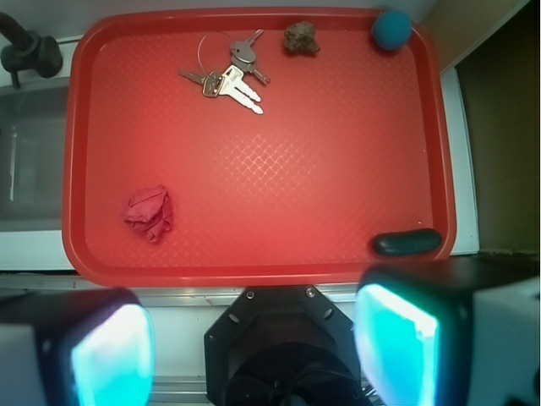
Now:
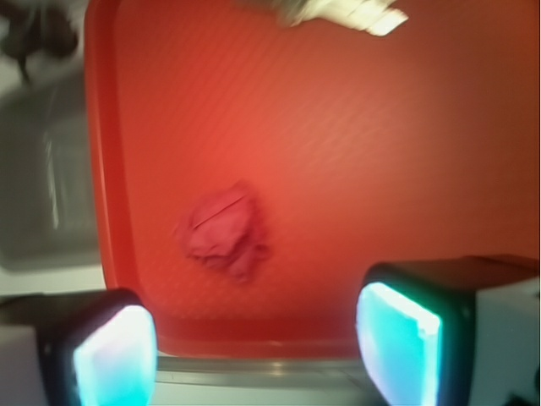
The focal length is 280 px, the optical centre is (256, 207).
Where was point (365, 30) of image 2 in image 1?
[251, 108]
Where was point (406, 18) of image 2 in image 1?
[276, 106]
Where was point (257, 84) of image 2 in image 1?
[183, 126]
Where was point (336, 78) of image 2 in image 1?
[231, 133]
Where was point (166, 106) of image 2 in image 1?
[120, 127]
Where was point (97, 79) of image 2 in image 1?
[71, 97]
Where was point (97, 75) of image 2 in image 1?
[72, 94]
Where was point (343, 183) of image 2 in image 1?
[225, 196]
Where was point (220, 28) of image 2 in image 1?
[165, 85]
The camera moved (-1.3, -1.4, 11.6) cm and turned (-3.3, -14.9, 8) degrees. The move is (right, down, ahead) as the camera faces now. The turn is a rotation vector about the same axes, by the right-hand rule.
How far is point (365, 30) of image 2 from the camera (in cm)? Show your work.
Same point in image 1: (251, 108)
Lens distortion: too large to triangulate
Depth ≈ 16.8 cm
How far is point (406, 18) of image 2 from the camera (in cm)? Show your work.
Same point in image 1: (276, 106)
Lens distortion: too large to triangulate
Depth ≈ 16.1 cm
